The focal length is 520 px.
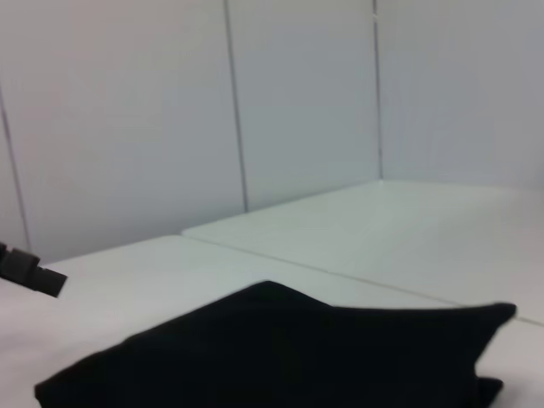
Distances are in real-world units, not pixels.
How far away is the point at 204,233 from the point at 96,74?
0.32 meters

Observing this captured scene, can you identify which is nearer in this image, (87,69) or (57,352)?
(57,352)

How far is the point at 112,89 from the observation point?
35.20 inches

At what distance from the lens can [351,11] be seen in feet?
3.83

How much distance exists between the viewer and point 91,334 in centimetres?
52.0

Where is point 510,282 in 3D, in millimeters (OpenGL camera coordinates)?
(256, -84, -565)

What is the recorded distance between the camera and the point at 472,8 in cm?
103.0

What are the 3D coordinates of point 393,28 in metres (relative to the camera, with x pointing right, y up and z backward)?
(0.271, 0.394, -1.180)

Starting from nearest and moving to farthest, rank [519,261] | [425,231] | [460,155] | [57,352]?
[57,352] < [519,261] < [425,231] < [460,155]

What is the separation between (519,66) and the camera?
986mm

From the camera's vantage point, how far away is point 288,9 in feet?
3.52

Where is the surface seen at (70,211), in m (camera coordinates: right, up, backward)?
(-0.335, -0.012, -0.883)

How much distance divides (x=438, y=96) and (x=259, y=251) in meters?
0.60

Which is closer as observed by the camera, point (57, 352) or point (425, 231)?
point (57, 352)

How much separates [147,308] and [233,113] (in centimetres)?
54.3

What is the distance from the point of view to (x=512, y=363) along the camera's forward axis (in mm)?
400

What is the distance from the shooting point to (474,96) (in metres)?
1.07

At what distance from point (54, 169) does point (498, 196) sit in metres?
0.80

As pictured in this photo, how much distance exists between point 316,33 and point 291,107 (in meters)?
0.17

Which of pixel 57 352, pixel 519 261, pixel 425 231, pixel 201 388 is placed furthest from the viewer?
pixel 425 231

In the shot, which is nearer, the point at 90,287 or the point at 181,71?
the point at 90,287

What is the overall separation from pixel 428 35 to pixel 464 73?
120 millimetres

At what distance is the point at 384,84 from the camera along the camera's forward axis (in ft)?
4.03
